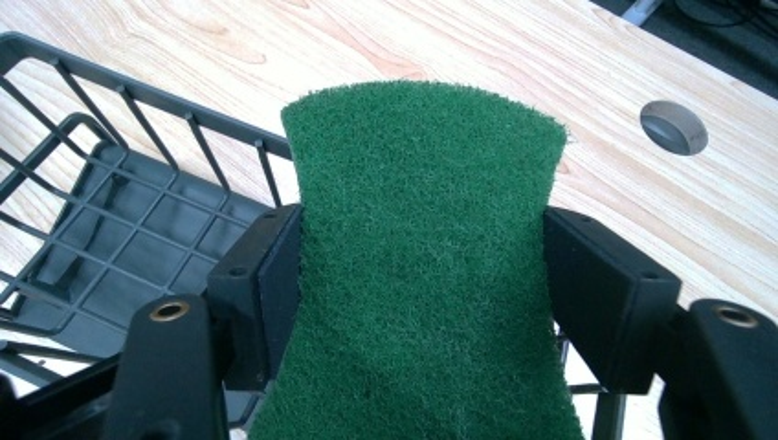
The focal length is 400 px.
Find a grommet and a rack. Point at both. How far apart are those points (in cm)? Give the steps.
Grommet: at (672, 127), depth ≈ 30.2 cm
Rack: at (120, 228), depth ≈ 18.7 cm
Gap across the image ≈ 35.2 cm
Depth gap = 30.2 − 18.7 = 11.5 cm
Straight-line distance = √(gap across the image² + depth gap²) = √(35.2² + 11.5²) = 37.0 cm
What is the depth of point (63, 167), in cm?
23.1
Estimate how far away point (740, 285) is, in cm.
24.3
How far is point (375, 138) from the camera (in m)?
0.10
